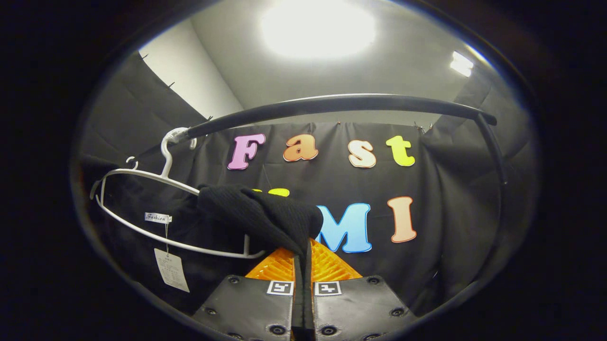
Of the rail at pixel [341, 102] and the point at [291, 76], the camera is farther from the point at [291, 76].
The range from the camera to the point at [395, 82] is 158.1cm.
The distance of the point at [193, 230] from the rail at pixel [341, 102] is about 21.7cm.
